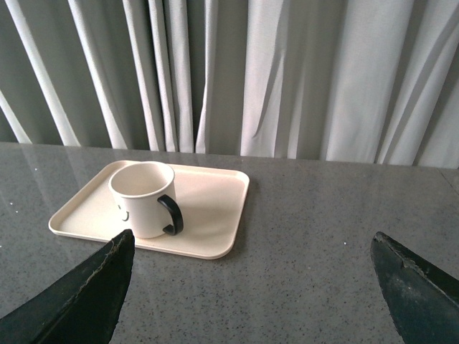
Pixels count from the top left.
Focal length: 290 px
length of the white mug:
4.7 in
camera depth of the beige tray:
20.1 in
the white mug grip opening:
3.3 in
